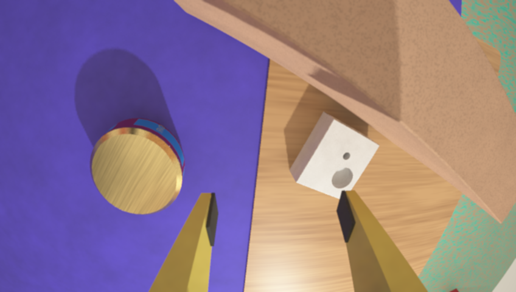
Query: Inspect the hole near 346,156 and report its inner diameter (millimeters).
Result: 8
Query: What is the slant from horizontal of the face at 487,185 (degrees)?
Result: 0
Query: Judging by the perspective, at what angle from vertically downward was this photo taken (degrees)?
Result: 24
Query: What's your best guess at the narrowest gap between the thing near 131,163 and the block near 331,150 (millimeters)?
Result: 102
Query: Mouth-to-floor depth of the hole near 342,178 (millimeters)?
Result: 9
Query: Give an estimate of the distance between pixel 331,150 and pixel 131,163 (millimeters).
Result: 174
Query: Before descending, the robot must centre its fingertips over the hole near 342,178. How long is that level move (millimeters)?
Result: 95
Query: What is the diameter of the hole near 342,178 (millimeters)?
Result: 23
